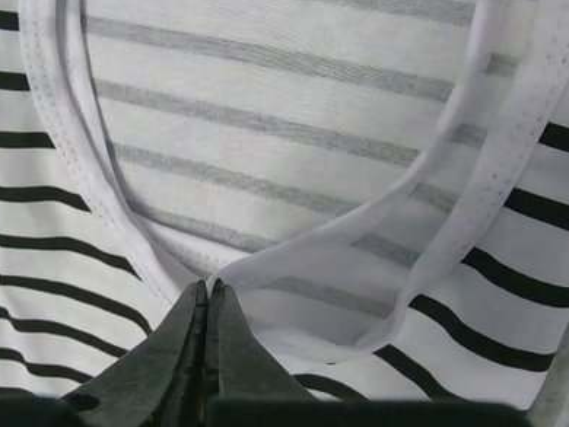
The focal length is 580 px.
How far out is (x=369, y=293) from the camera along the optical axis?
0.561 ft

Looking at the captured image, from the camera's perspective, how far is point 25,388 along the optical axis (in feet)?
0.74

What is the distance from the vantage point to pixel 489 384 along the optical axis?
0.540 ft

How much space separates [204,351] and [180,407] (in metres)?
0.03

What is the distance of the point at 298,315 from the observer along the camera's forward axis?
0.18 meters

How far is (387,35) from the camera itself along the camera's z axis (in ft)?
0.48

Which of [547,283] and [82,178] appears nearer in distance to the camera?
[547,283]

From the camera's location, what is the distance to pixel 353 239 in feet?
0.55

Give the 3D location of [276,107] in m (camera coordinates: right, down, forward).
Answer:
(-0.003, -0.030, 0.161)

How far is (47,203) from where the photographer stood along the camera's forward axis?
0.19 m

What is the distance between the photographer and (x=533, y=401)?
16.2 centimetres

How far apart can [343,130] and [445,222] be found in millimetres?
37

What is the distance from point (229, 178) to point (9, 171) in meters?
0.08

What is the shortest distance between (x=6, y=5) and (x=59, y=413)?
16.8 centimetres

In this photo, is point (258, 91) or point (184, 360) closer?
point (184, 360)

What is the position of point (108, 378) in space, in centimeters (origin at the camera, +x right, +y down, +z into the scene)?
(-2.6, 2.5, 8.3)

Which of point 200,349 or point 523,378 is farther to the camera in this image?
point 523,378

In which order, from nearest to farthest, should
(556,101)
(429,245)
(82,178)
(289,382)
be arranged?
(289,382) → (556,101) → (429,245) → (82,178)

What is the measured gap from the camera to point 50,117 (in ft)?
0.58

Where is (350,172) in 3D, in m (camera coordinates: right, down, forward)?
(0.018, -0.011, 0.161)

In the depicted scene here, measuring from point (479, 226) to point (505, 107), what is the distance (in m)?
0.03

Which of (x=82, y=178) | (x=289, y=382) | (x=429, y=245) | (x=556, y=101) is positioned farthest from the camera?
(x=82, y=178)
